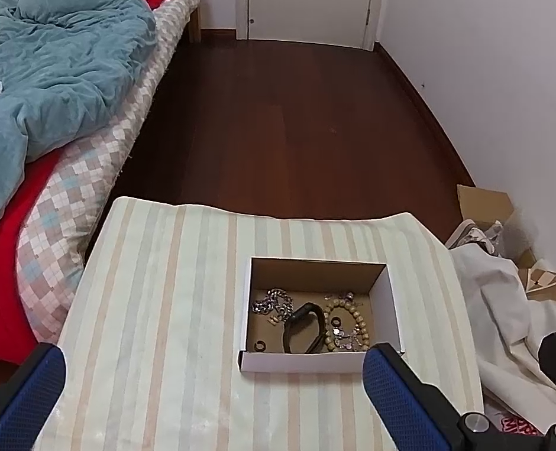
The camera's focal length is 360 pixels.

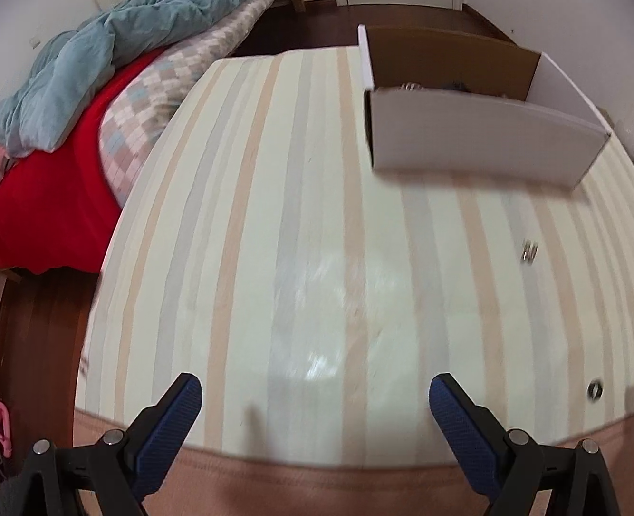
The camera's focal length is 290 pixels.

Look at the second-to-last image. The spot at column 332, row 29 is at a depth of 2.171 m.
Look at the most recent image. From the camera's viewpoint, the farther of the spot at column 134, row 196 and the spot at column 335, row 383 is the spot at column 134, row 196.
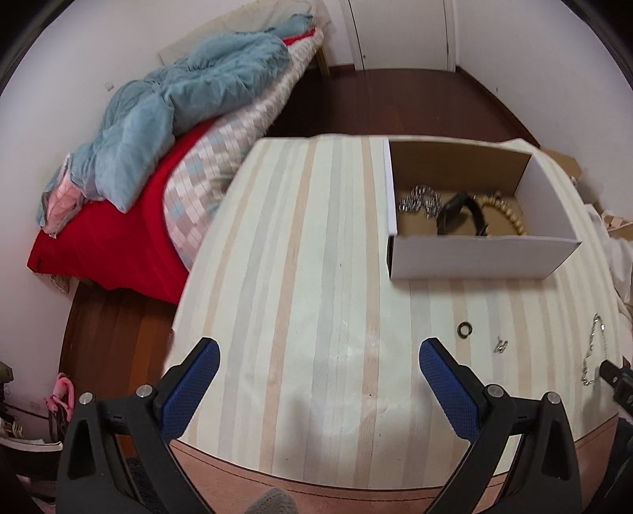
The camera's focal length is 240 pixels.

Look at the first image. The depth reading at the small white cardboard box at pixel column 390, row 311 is 0.410 m.
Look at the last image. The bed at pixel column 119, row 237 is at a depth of 0.380 m.
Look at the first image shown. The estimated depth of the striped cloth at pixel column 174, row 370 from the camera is 0.392 m.
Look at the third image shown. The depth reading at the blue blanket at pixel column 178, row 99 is 0.322 m.
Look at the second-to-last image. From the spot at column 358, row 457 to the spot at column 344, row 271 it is 0.107 m.
